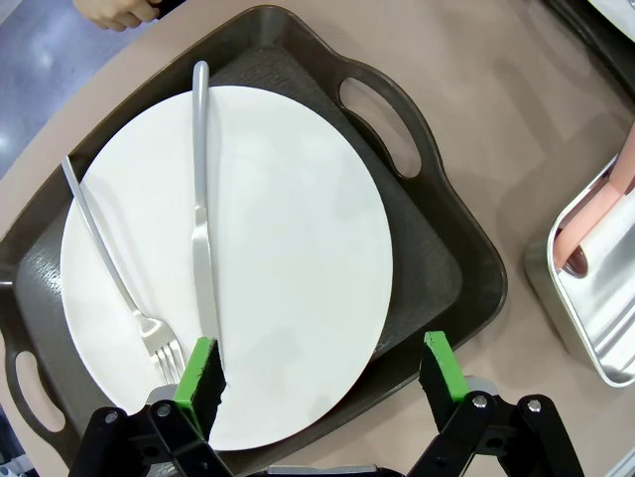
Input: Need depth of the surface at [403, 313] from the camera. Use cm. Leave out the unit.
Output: 23.1
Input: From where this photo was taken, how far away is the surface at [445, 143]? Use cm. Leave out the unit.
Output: 24.1
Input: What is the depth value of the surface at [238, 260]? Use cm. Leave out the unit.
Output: 23.6
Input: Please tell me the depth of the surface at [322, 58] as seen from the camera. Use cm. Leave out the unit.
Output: 23.7
